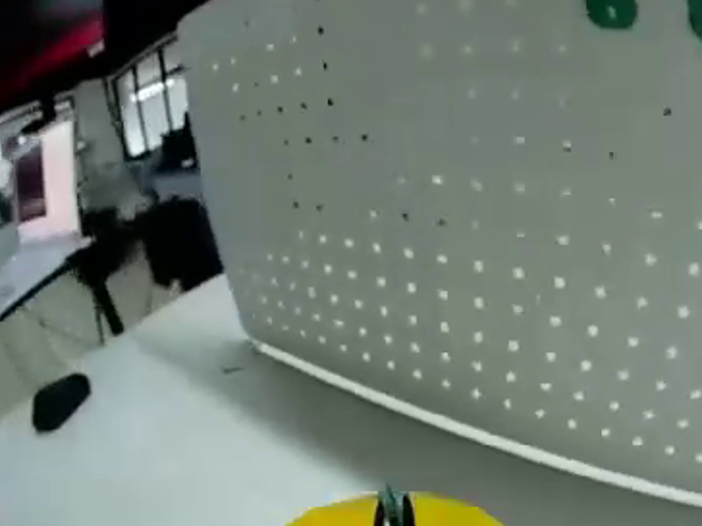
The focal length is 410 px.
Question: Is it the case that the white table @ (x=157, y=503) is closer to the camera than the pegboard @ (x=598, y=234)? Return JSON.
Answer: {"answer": false}

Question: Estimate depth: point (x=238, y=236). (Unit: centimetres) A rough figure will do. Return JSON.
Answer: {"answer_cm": 40}

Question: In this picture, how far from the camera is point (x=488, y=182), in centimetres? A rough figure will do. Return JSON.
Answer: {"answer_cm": 22}

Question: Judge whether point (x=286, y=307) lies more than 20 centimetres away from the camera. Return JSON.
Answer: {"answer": true}

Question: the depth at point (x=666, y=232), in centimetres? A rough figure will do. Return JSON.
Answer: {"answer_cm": 16}

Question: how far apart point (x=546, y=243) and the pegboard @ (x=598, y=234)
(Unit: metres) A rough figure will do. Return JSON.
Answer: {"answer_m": 0.03}

